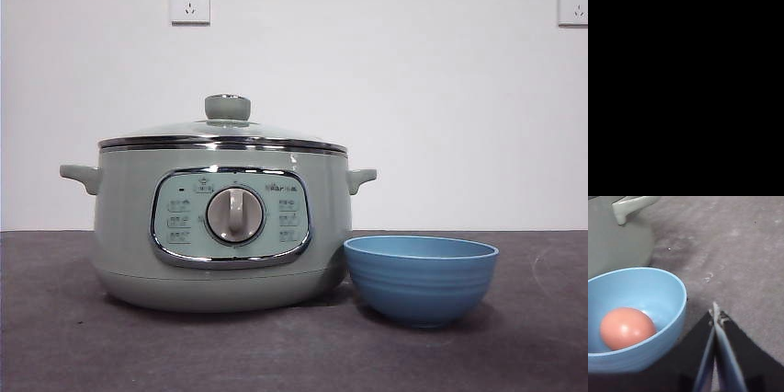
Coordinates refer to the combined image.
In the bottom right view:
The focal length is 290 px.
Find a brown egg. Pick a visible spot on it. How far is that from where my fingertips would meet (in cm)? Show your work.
Where the fingertips would meet: at (716, 317), depth: about 13.4 cm
Brown egg: at (626, 327), depth: about 26.5 cm
Ahead = object depth - fingertip depth = 26.5 - 13.4 = 13.1 cm
Right of the fingertips: about -8.2 cm
Down from the fingertips: about 3.4 cm
Distance = sqrt(ahead^2 + right^2 + down^2) = sqrt(13.1^2 + (-8.2)^2 + 3.4^2) = 15.8 cm
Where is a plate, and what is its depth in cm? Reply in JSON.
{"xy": [643, 291], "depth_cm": 31.8}
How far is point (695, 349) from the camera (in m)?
0.093
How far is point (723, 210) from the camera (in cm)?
60.4
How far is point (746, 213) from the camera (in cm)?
57.7
